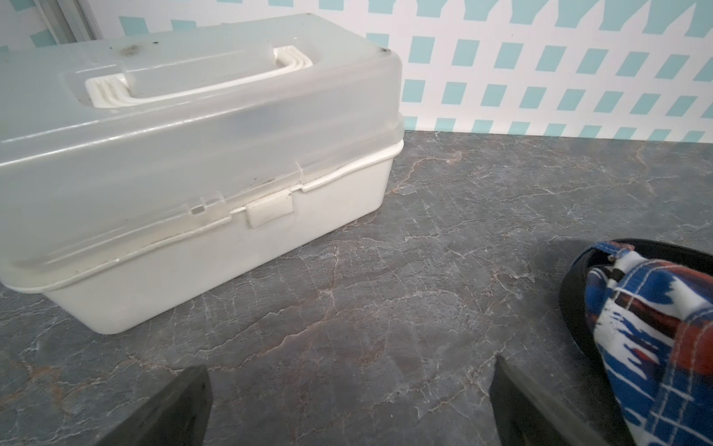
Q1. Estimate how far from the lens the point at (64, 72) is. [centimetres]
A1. 17.9 cm

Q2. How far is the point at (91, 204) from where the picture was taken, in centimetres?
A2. 14.9 cm

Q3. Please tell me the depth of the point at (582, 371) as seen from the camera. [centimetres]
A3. 20.5 cm

